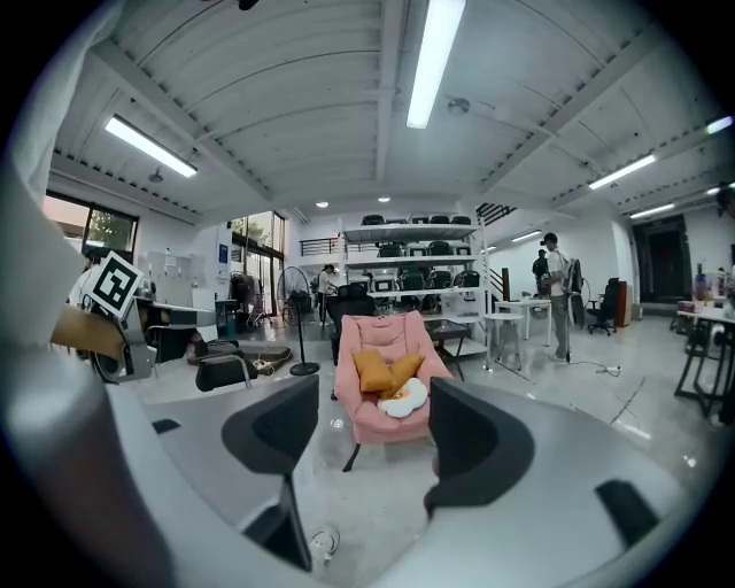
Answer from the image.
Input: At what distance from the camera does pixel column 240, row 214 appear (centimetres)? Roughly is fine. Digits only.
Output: 271
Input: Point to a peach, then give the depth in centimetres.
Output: peach not visible
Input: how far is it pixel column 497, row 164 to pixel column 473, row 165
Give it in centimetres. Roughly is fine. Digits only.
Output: 40
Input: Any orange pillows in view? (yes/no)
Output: yes
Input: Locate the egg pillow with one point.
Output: column 401, row 400
